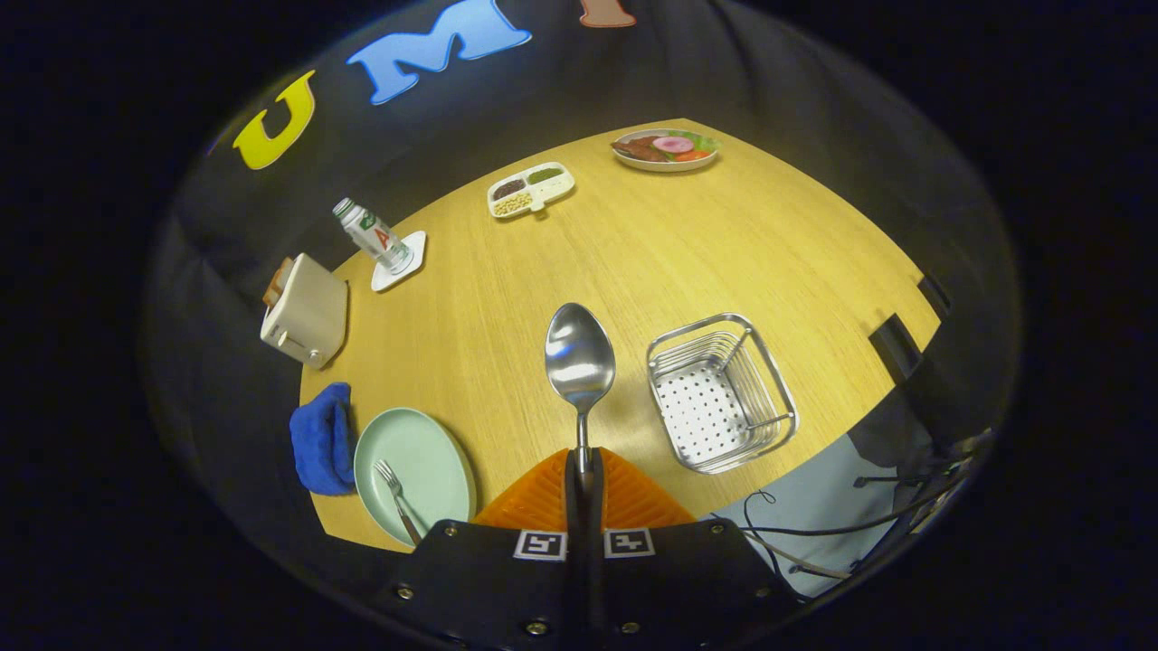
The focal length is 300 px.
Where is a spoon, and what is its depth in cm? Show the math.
Position in the image: (576, 351)
Edges: (558, 394), (614, 375)
Span in pixels = √((614 − 558)² + (394 − 375)²) = 59 px
Physical span ≈ 3.2 cm
Depth = focal length × physical span ÷ span in pixels = 300 × 3.2 ÷ 59 = 16.3 cm
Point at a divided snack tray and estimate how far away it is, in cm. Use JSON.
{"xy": [532, 195], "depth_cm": 45.5}
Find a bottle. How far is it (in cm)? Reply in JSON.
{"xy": [372, 233], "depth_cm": 38.2}
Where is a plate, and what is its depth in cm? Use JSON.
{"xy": [403, 439], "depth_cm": 28.6}
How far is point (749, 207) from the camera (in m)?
0.347
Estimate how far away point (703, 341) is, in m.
0.208
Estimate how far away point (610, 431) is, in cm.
25.7
